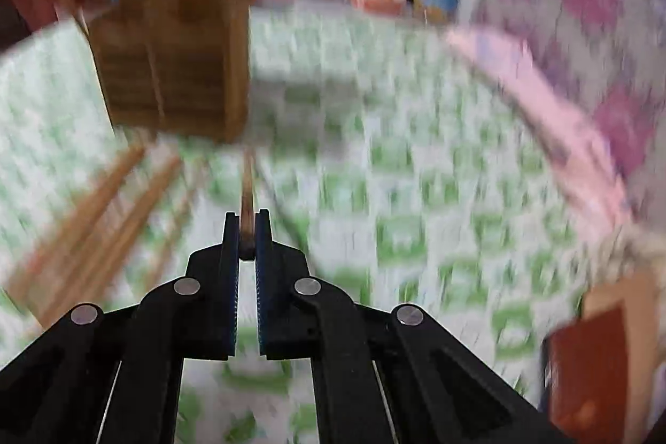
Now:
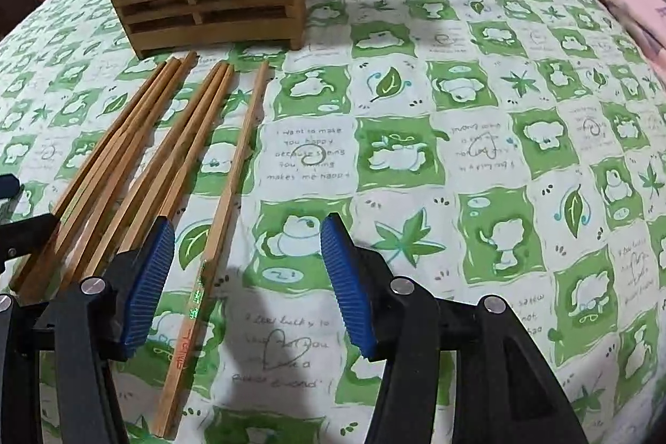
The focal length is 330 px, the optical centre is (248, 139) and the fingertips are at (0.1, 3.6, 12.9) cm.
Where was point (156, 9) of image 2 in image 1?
[131, 94]
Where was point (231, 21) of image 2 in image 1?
[185, 117]
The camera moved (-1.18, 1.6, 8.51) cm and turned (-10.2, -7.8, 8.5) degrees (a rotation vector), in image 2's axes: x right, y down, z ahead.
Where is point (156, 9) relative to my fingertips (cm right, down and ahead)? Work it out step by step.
In image 1: (131, 94)
Lens distortion: too large to triangulate
Estimated depth ≈ 23.2 cm
Right of the camera ≈ -7.0 cm
Down from the camera ≈ -10.0 cm
Offset = (right, down, depth) − fingertips = (-7.0, -10.0, 23.2) − (0.1, 3.6, 12.9) = (-7.1, -13.6, 10.3) cm
Would closing now pinch that exact spot? no
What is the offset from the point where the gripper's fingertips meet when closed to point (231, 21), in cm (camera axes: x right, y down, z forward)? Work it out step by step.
In image 1: (185, 117)
Lens distortion: too large to triangulate
Estimated depth ≈ 22.5 cm
Right of the camera ≈ -1.2 cm
Down from the camera ≈ -8.5 cm
Offset = (right, down, depth) − fingertips = (-1.2, -8.5, 22.5) − (0.1, 3.6, 12.9) = (-1.3, -12.1, 9.6) cm
Would closing now pinch that exact spot? no
